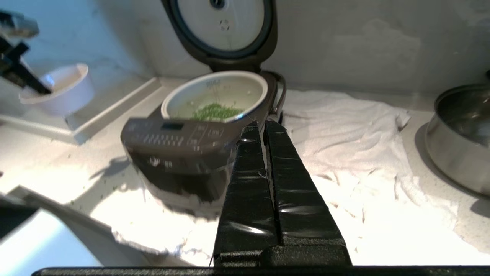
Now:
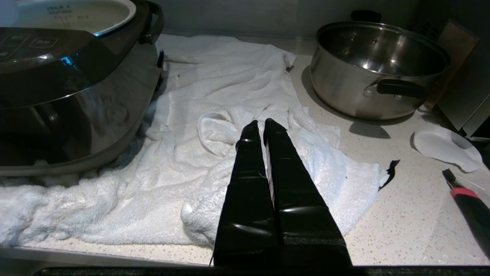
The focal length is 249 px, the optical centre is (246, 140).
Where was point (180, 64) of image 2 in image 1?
[294, 118]
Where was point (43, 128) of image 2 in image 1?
[205, 184]
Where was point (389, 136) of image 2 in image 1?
out of view
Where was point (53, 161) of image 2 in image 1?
[205, 202]
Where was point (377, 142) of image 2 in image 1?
out of view
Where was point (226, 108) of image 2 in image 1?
[333, 170]
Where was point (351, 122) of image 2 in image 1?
[474, 200]
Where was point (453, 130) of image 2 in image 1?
out of view
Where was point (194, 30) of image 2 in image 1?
[308, 85]
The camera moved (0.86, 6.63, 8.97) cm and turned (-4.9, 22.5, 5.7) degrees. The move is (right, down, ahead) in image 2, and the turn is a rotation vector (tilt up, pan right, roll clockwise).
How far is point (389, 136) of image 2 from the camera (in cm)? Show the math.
In image 1: out of view, so can't triangulate
Depth ≈ 46.7 cm
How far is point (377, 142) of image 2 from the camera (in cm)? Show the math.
In image 1: out of view, so can't triangulate
Depth ≈ 45.3 cm
